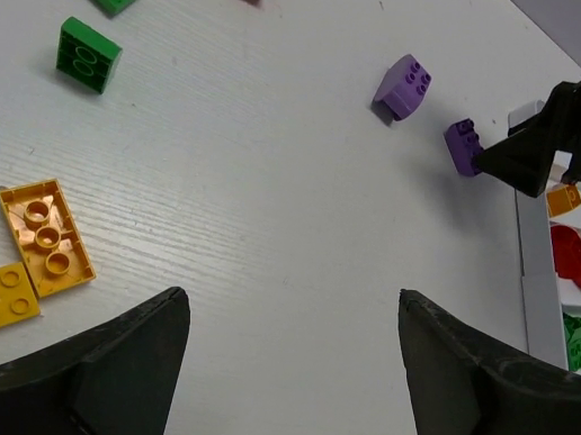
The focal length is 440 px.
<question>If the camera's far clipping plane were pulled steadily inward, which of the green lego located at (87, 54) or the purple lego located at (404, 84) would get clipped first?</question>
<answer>the purple lego</answer>
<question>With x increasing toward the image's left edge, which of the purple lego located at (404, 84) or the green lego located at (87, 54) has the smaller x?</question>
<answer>the purple lego</answer>
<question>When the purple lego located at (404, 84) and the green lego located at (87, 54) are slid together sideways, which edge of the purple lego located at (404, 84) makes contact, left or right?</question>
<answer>left</answer>
